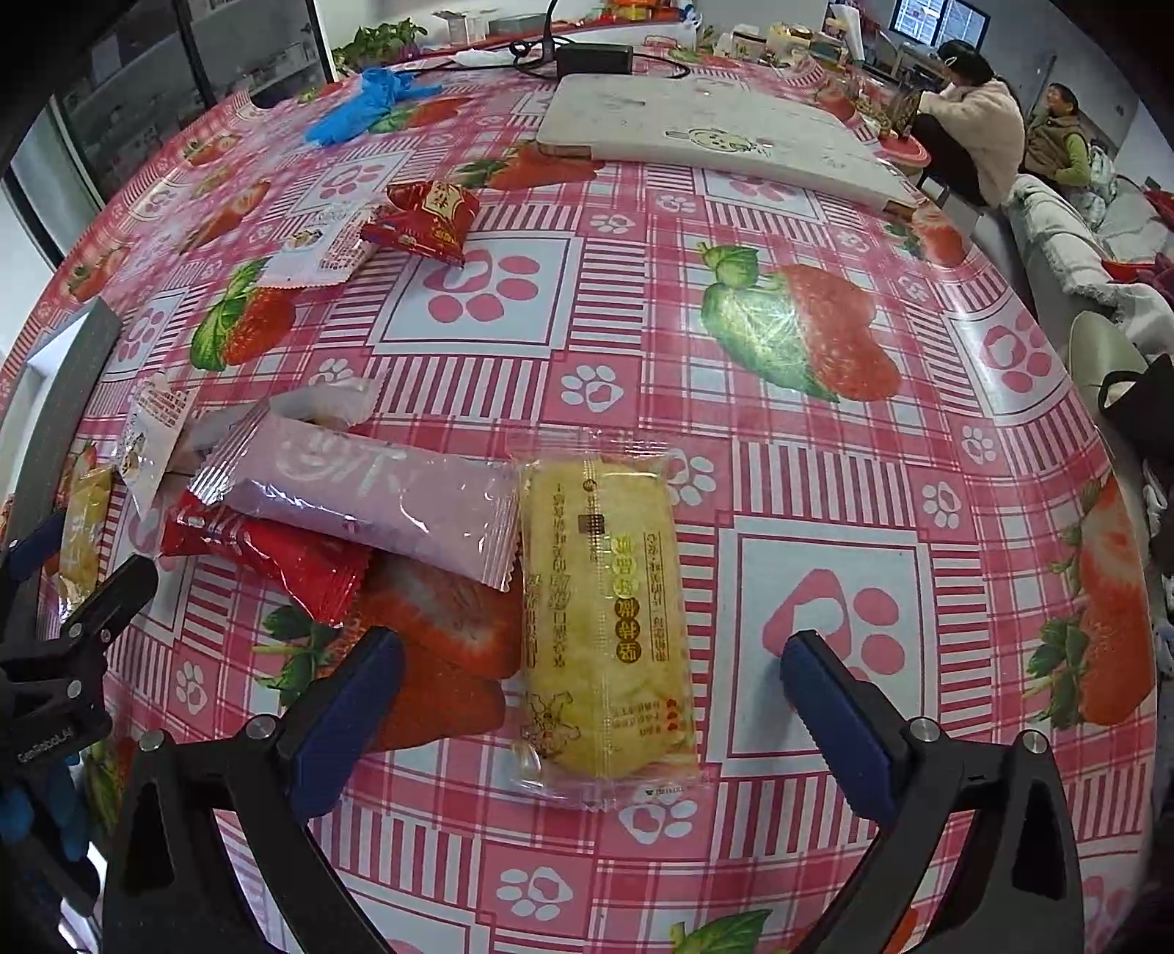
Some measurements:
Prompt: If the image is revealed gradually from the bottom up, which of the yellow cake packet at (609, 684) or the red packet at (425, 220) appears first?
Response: the yellow cake packet

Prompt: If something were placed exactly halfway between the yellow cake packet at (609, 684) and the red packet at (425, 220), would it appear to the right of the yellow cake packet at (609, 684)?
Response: no

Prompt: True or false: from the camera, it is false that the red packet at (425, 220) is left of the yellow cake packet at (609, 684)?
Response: false

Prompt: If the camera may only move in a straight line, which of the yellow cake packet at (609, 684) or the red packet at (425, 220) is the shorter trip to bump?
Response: the yellow cake packet

